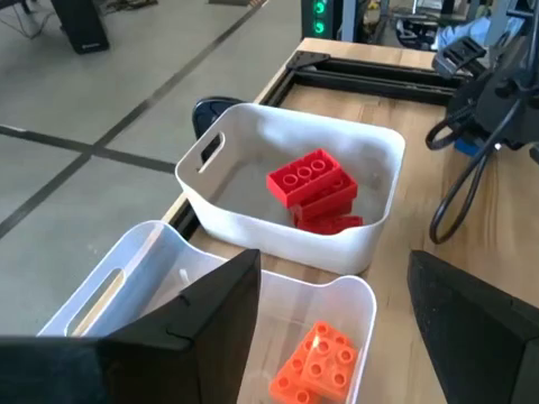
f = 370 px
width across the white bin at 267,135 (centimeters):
15.3
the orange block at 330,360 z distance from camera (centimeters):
25.6
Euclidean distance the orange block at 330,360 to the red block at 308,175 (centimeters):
16.3
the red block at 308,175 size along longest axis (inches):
2.8
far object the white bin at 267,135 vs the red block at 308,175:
white bin
